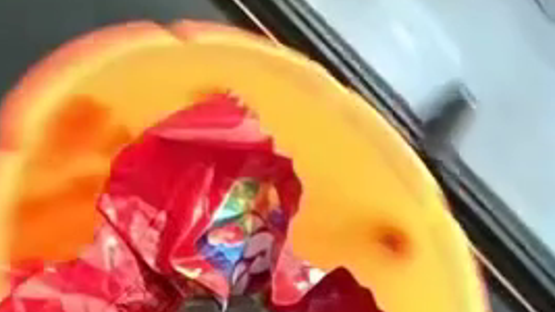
Operator: Guess how far the red crinkly packet at pixel column 192, row 269 is from the lens. Use cm.
Robot: 10.5 cm
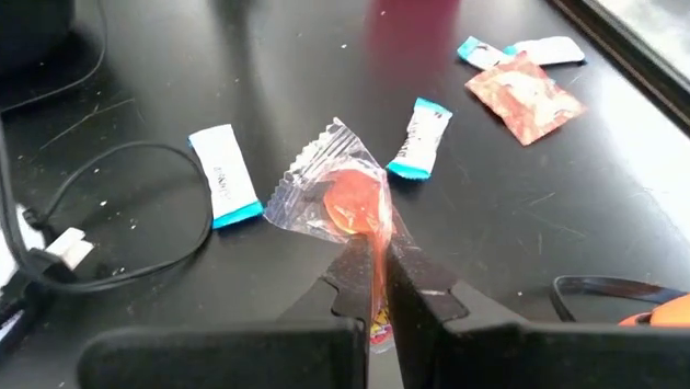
Operator: Guess how far the point at column 33, row 119 is from the lens. Use cm.
Robot: 26.7 cm
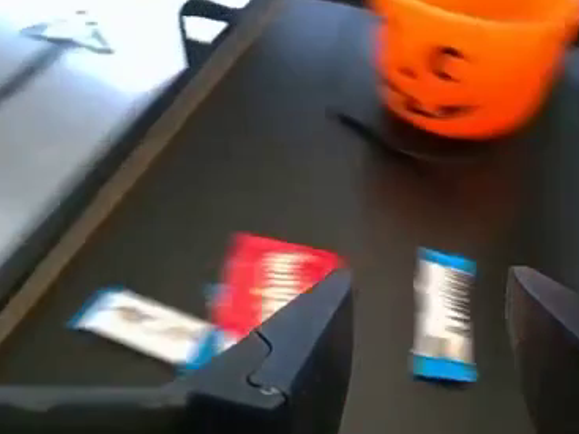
Operator: Guess how far the bar at pixel column 445, row 316 is from the lens. Use cm.
Robot: 34.0 cm
